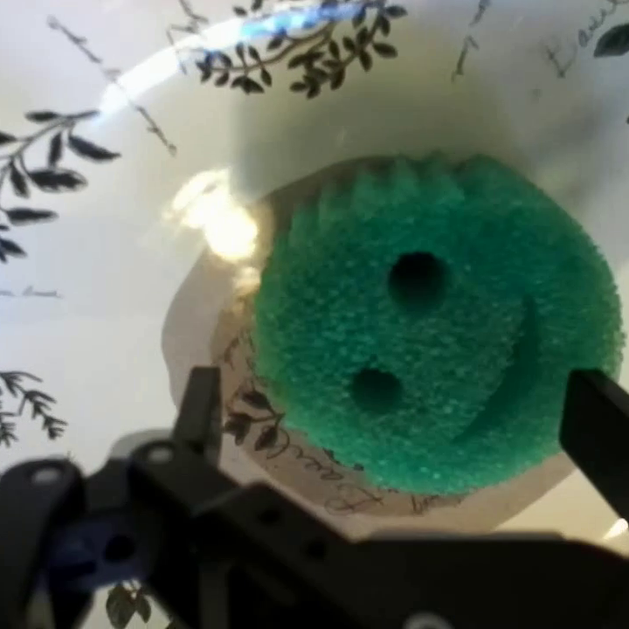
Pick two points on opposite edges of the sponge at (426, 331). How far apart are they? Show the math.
Physical size ≈ 9.0 cm
Edge pixels: (332, 454), (537, 187)
Size in pixels = √((537 − 332)² + (454 − 187)²) = 337 px
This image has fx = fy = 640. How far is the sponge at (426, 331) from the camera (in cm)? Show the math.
Distance from the camera = focal length × physical size / size in pixels = 640 × 9.0 / 337 = 17.1 cm
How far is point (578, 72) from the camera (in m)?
0.17
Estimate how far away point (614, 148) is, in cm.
17.5
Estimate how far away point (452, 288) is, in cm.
16.1
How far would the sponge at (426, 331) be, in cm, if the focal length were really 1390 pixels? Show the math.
Distance from the camera = focal length × physical size / size in pixels = 1390 × 9.0 / 337 = 37.1 cm
